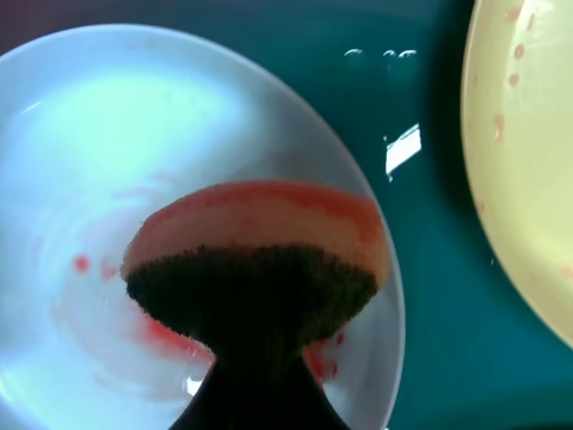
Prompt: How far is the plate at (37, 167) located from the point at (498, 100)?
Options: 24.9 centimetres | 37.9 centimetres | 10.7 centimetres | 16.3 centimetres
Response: 16.3 centimetres

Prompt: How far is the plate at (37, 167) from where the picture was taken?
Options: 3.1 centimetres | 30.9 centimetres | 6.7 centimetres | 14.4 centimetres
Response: 14.4 centimetres

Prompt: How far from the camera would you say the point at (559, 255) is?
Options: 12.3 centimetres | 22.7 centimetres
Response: 12.3 centimetres

